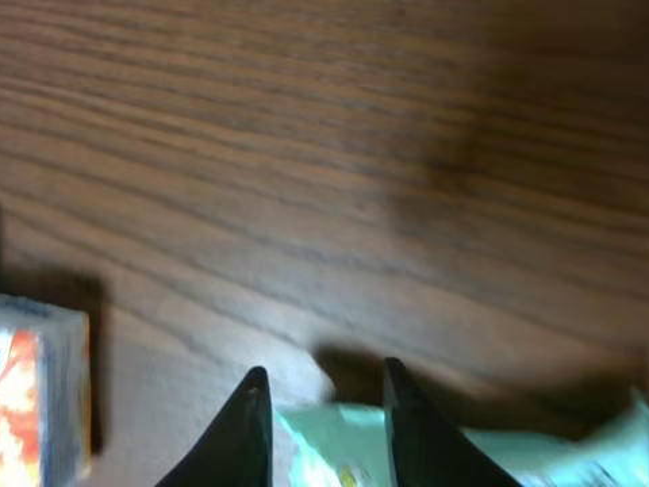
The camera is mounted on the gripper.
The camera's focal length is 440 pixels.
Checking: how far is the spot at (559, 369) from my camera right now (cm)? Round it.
Maybe 14 cm.
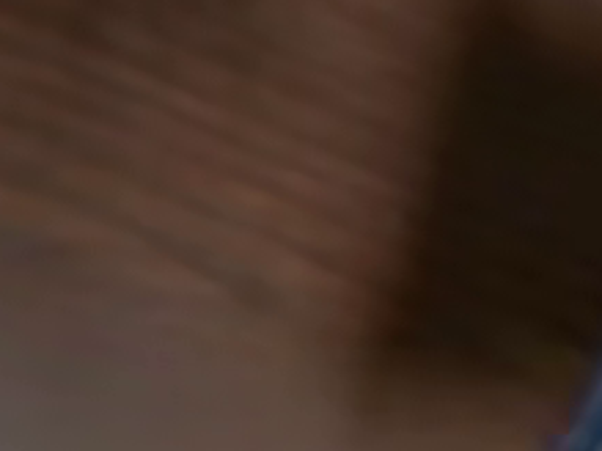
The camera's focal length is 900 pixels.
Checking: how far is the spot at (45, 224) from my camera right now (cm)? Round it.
Maybe 27 cm.
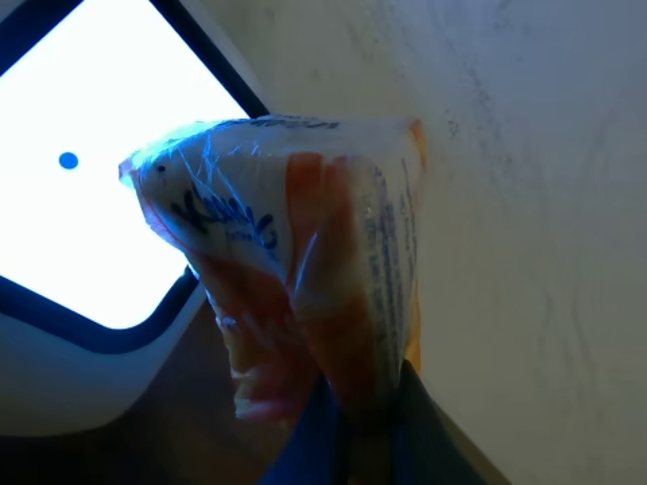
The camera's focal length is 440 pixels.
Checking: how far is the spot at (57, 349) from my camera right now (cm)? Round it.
Maybe 11 cm.
